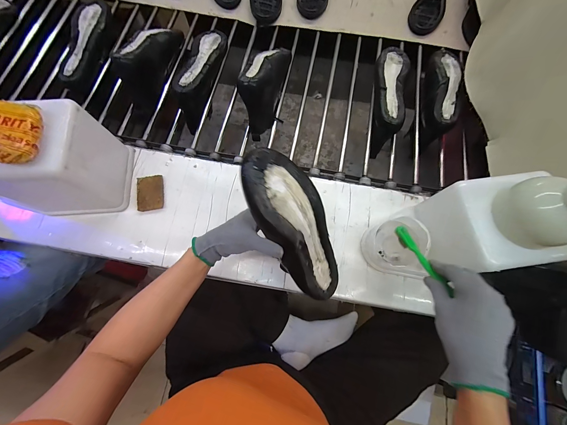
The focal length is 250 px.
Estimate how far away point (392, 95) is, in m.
0.557
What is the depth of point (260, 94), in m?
0.530
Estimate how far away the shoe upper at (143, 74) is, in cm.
58.8
